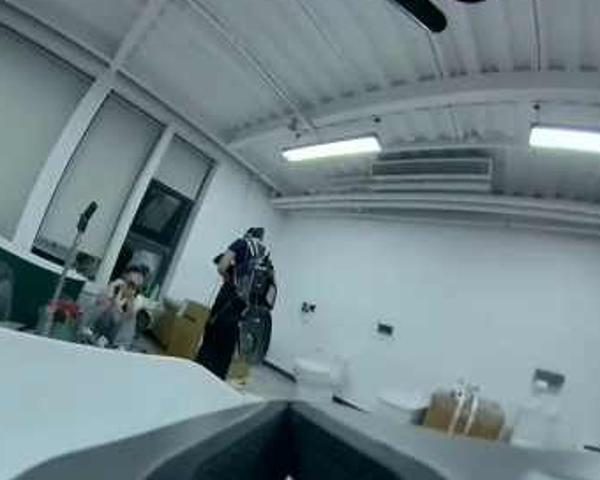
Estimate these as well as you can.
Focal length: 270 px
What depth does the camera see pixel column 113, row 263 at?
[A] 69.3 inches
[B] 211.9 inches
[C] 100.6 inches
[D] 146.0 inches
C
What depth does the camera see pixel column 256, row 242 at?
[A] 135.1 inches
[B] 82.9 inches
B
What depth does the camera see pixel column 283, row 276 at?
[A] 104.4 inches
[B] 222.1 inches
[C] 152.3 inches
C
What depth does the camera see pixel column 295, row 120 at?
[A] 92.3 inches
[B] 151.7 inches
A
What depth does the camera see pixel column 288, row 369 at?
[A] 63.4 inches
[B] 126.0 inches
B
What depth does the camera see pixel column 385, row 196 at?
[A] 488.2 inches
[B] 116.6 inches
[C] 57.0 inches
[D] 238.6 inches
B
